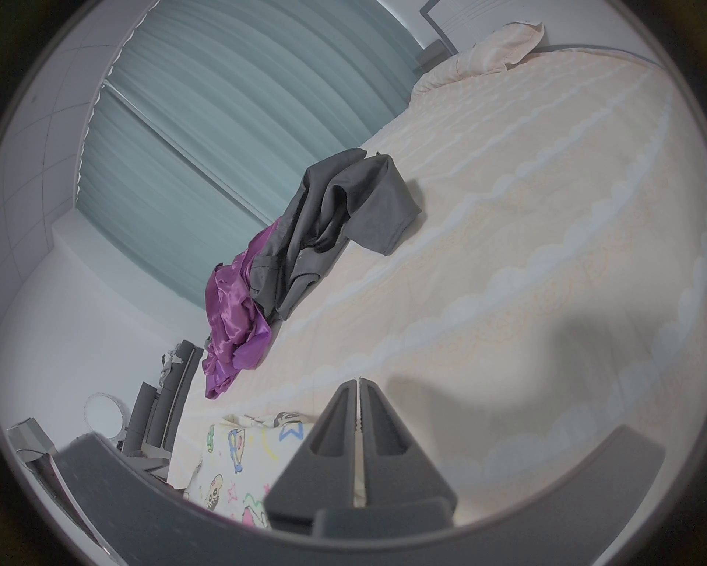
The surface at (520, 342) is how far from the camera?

68 millimetres

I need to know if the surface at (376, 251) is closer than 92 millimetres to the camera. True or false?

false

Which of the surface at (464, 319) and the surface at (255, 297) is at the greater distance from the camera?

the surface at (255, 297)

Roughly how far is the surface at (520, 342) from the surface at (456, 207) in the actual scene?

121 millimetres

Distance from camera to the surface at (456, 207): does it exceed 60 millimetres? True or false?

true

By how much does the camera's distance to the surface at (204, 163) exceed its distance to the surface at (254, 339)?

808 millimetres

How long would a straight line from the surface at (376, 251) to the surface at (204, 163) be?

1665 millimetres

